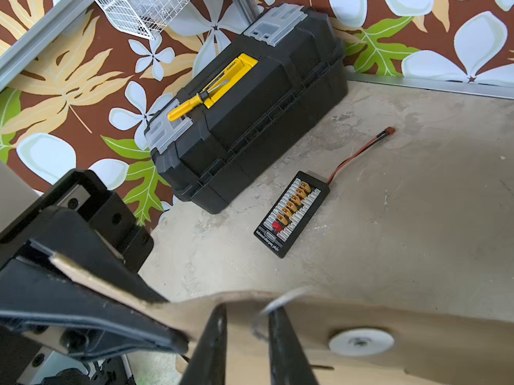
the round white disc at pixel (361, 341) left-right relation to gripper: right
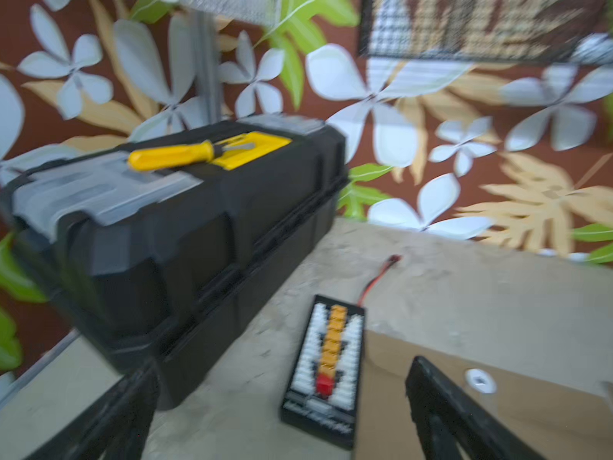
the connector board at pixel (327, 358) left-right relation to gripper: right
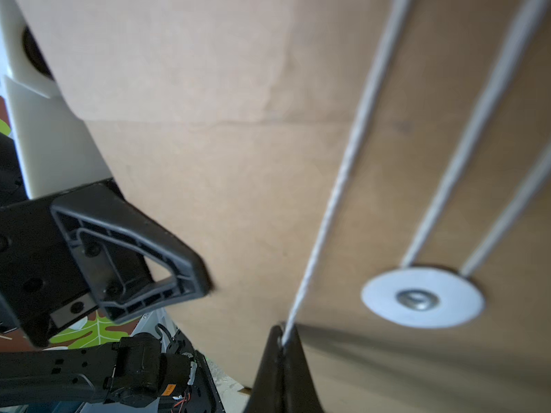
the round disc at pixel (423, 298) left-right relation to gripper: right
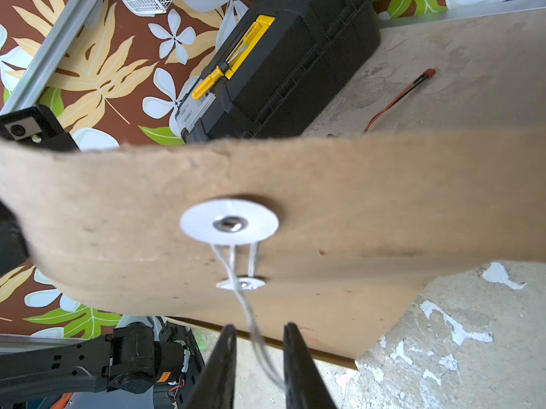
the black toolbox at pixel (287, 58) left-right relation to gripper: right
